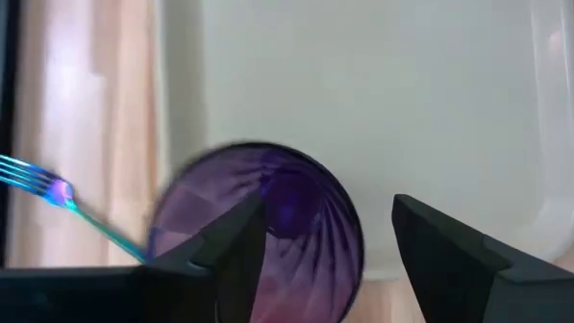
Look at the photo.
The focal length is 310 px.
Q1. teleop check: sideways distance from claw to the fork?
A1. Left by 27.9 centimetres

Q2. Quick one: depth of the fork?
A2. About 28.7 centimetres

